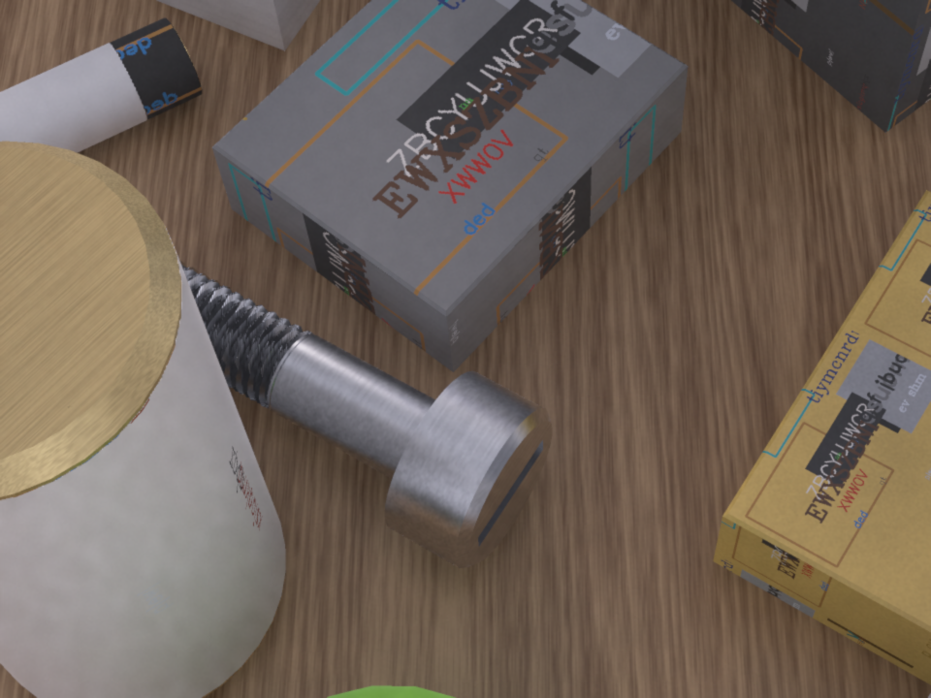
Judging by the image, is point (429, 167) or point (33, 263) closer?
point (33, 263)

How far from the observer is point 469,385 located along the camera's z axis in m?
0.350

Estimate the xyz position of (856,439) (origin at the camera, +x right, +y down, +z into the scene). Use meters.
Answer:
(0.081, 0.019, 0.348)

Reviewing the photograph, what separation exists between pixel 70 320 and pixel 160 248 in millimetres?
19

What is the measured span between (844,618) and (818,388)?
0.157ft

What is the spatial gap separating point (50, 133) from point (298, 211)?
71 mm

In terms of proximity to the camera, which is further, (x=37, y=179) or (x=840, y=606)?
(x=840, y=606)

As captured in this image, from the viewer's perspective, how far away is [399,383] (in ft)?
1.184

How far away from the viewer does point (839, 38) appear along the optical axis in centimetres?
40.7

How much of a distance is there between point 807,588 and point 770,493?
0.85 inches

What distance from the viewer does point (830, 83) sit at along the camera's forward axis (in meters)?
0.422

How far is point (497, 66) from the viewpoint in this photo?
397 mm

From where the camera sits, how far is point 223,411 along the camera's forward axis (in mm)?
298

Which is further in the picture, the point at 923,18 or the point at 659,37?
the point at 659,37

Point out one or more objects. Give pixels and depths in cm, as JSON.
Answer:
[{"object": "bolt", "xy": [390, 426], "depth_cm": 35.3}]

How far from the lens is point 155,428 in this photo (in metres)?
0.265

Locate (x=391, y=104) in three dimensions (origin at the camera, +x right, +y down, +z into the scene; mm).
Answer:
(-17, -57, 394)

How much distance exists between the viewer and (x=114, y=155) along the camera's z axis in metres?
0.425
